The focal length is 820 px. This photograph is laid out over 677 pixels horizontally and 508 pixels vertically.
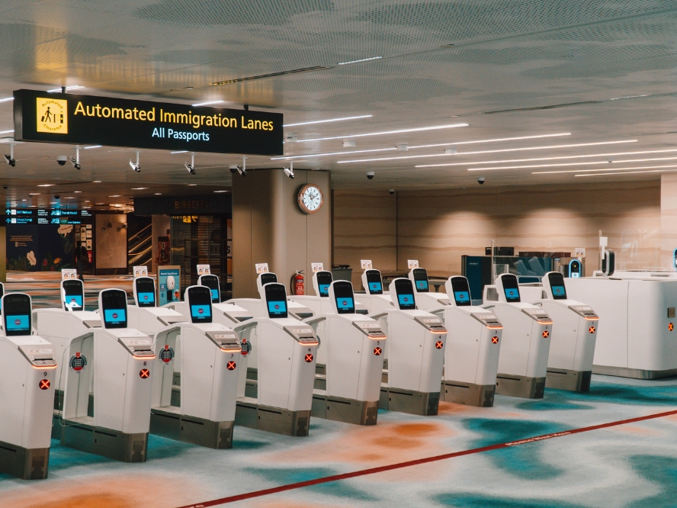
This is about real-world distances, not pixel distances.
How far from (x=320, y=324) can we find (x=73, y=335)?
8.37ft

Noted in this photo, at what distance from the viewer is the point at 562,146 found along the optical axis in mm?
12718

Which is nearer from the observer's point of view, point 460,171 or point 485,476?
point 485,476

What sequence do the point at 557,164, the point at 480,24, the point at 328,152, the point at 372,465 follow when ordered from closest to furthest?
the point at 480,24 → the point at 372,465 → the point at 328,152 → the point at 557,164

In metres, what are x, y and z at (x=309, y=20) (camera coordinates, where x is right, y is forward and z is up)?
(-0.18, 5.17, 1.47)

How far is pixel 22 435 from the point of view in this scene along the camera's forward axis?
238 inches

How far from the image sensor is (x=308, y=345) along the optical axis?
7.50 m

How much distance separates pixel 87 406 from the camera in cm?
724

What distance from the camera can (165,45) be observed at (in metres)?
5.86

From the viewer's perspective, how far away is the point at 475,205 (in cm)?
2460

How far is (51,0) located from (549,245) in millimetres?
19791

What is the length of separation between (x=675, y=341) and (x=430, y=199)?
15137 millimetres

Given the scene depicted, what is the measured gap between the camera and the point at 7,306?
21.0ft

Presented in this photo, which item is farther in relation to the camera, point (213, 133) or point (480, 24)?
point (213, 133)

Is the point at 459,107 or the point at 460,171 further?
the point at 460,171

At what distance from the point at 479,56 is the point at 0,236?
1206 inches

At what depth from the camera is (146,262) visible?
1521 inches

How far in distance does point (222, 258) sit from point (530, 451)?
18801 mm

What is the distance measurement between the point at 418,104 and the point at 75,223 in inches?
1283

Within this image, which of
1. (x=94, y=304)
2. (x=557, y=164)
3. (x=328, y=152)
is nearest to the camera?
(x=328, y=152)

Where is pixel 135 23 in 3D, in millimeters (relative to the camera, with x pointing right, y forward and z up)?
(-1300, 5237, 1476)

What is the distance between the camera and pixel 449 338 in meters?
9.39

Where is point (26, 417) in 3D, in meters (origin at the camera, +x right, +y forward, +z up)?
(-2.30, 6.02, -1.21)
